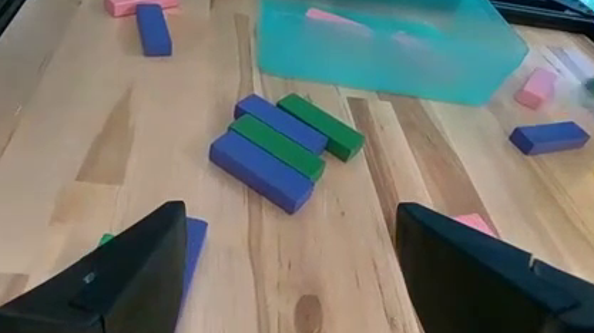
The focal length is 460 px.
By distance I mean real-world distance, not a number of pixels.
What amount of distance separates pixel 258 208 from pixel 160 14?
9.62 inches

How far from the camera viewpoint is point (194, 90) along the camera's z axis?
39.0 centimetres

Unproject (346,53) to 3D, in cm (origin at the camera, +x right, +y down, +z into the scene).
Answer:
(4.4, -10.3, 41.9)

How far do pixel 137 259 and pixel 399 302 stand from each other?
0.240 metres

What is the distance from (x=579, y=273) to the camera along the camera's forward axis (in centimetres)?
34.1

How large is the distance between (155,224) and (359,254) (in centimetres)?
23.2

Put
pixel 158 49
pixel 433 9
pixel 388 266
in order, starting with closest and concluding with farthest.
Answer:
1. pixel 388 266
2. pixel 158 49
3. pixel 433 9

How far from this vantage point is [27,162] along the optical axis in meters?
0.293

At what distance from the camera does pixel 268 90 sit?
1.360 ft

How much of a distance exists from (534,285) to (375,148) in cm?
32.1

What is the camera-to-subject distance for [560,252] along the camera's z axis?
35.2 cm

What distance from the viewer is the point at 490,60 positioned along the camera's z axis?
431mm

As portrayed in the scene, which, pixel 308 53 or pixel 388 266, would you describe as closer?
pixel 388 266

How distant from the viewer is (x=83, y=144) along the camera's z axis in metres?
0.317

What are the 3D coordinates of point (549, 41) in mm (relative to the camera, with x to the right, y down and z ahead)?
(335, -168, 637)

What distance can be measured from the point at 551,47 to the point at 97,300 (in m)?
0.693

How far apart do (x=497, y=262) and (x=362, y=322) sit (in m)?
0.207

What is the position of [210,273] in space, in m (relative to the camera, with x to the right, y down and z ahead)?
(-0.051, 0.062, 0.270)

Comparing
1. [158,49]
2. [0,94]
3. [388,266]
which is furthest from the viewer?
[158,49]

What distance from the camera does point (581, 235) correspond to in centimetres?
37.2

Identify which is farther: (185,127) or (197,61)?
(197,61)

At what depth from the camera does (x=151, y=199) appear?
29.7 centimetres

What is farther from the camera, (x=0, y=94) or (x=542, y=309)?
(x=0, y=94)
